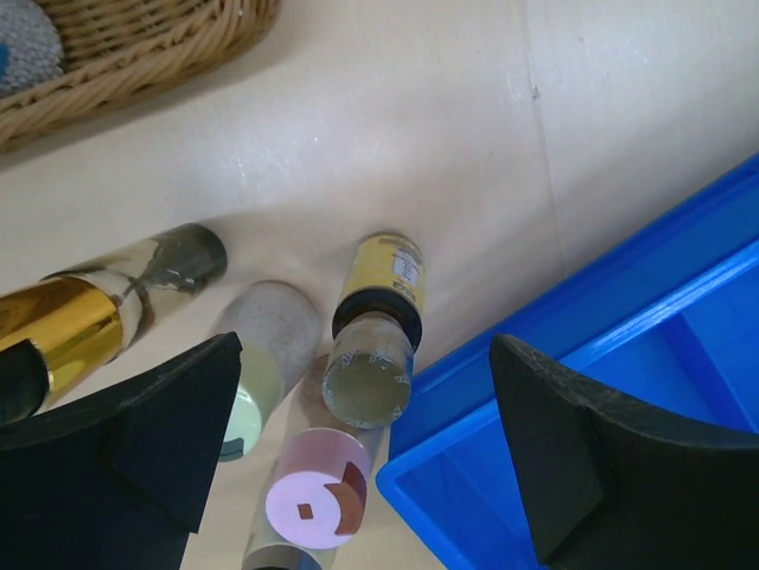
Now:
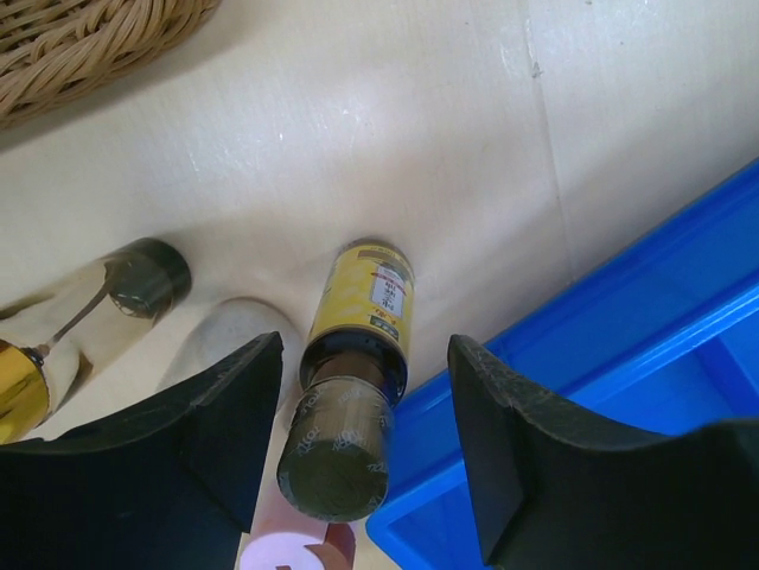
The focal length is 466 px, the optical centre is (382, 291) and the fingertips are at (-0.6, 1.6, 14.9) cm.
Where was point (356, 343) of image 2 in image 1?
[382, 297]
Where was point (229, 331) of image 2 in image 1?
[259, 309]
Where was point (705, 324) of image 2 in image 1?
[671, 301]
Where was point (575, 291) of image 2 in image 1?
[568, 284]
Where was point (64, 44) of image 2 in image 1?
[153, 52]
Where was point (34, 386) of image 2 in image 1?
[111, 326]
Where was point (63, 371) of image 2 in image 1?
[131, 318]
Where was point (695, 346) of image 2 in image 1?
[661, 319]
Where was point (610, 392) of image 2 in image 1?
[590, 360]
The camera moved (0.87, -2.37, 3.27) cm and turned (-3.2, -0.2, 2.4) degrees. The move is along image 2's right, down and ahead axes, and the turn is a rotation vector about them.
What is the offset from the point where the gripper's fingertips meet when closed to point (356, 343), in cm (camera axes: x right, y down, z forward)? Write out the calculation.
Match in image 1: (382, 297)
Lens distortion: small
Without the rotation = (382, 297) rotated by (3.2, 0.2, -2.4) degrees = (383, 271)
Disparity in y = 271 - 343 = -72 px
Pixels from centre = 271 - 291 = -20 px
Depth = (focal length × move down - pixels from centre × move ahead) / disparity = (466 × (-2.37) - (-20) × 3.27) / (-72) = (-1104.42 - (-65.4)) / (-72) = -1039.02 / (-72) = 14.4 cm
Right of the camera = (x - centre x) × depth / focal length = (356 - 382) × 14.4 / 466 = -0.8 cm
Down from the camera = (y - centre y) × depth / focal length = (343 - 291) × 14.4 / 466 = 1.6 cm
From the fingertips = (right, down, depth) - fingertips = (-0.8, 1.6, 14.4) - (-0.6, 1.6, 14.9) = (-0.2, 0.0, -0.5) cm
If I closed now, would that point be between the fingertips? yes
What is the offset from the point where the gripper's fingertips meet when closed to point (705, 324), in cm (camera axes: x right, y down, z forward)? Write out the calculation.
Match in image 1: (671, 301)
Lens distortion: small
Without the rotation = (671, 301) rotated by (3.2, 0.2, -2.4) degrees = (673, 263)
Disparity in y = 263 - 324 = -61 px
Pixels from centre = 263 - 291 = -28 px
Depth = (focal length × move down - pixels from centre × move ahead) / disparity = (466 × (-2.37) - (-28) × 3.27) / (-61) = (-1104.42 - (-91.56)) / (-61) = -1012.86 / (-61) = 16.6 cm
Right of the camera = (x - centre x) × depth / focal length = (705 - 382) × 16.6 / 466 = 11.5 cm
Down from the camera = (y - centre y) × depth / focal length = (324 - 291) × 16.6 / 466 = 1.2 cm
From the fingertips = (right, down, depth) - fingertips = (11.5, 1.2, 16.6) - (-0.6, 1.6, 14.9) = (12.1, -0.4, 1.7) cm
If I closed now, would that point be between the fingertips? no
